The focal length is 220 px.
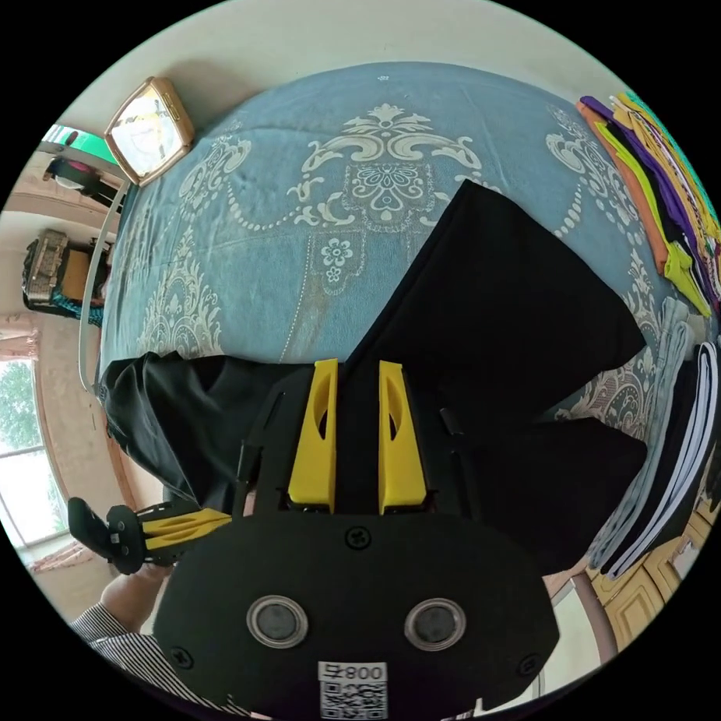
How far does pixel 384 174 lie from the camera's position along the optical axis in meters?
0.20

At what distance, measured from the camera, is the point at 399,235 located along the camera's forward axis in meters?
0.20

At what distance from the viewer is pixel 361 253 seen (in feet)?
0.69

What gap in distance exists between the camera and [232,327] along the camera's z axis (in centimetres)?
25.3

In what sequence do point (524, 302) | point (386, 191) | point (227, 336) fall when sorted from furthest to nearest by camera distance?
point (227, 336)
point (386, 191)
point (524, 302)

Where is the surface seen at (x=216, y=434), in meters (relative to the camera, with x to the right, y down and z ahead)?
(-0.194, 0.098, 0.245)

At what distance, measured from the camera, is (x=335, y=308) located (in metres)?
0.22

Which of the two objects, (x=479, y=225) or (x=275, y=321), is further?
(x=275, y=321)

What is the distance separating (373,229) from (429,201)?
0.07 metres

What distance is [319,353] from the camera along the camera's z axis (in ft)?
0.72

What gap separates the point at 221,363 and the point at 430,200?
1.029 ft

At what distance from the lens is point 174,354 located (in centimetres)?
25.6

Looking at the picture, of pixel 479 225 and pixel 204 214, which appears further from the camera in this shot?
pixel 204 214

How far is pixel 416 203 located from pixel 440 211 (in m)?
0.03

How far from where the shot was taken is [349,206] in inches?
8.45

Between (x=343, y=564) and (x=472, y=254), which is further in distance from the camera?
(x=472, y=254)

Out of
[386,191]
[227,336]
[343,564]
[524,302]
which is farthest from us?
[227,336]

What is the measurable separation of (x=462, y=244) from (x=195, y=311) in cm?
36.4

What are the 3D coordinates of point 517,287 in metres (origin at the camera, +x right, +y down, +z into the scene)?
(0.149, -0.071, 0.171)

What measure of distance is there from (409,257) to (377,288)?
0.05 m

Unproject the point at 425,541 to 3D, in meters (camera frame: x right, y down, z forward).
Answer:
(0.016, 0.044, 0.041)

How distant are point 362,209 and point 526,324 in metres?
0.21

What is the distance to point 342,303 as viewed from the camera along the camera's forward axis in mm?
216
